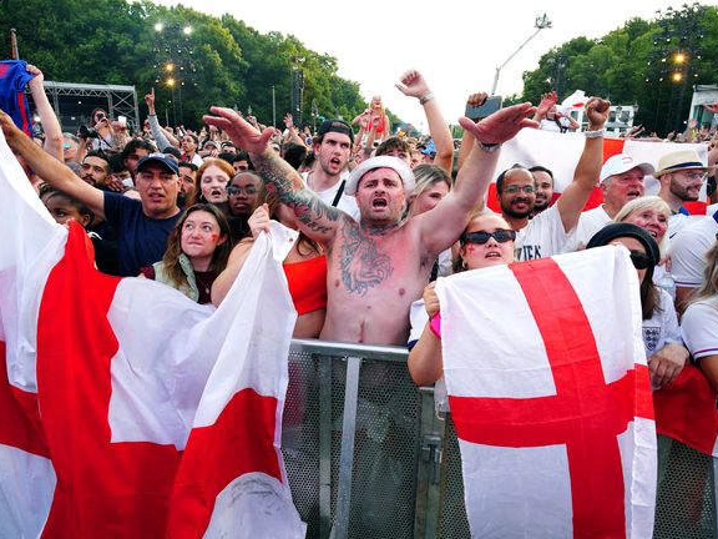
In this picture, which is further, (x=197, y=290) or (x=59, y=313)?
(x=197, y=290)

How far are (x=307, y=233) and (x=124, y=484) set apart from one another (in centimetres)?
159

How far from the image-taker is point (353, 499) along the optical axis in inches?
94.0

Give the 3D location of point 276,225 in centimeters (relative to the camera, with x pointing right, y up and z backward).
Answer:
(-41, 22, -239)

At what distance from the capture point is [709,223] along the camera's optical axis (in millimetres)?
3504

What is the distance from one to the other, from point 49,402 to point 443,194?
8.48 feet

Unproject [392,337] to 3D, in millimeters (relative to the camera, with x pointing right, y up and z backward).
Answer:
(177, -367, -2611)

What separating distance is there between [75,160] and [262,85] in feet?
189

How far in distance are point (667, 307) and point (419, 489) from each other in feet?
4.89

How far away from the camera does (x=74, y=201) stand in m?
3.47

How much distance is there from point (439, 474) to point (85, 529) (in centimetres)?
163

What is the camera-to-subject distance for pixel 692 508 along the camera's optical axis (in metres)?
2.11

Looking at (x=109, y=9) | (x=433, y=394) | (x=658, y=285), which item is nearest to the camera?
(x=433, y=394)

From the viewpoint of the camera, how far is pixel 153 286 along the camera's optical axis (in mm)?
2395

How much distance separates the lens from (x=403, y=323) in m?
2.64

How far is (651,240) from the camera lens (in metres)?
2.37

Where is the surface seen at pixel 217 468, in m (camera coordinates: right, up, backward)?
(-0.64, -0.90, -2.19)

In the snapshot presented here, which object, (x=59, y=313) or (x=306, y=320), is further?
(x=306, y=320)

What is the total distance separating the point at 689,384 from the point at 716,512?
519 millimetres

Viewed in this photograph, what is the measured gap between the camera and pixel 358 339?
104 inches

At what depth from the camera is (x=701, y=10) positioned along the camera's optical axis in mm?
33064

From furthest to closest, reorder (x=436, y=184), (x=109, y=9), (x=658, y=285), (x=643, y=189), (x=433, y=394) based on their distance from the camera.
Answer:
1. (x=109, y=9)
2. (x=643, y=189)
3. (x=436, y=184)
4. (x=658, y=285)
5. (x=433, y=394)
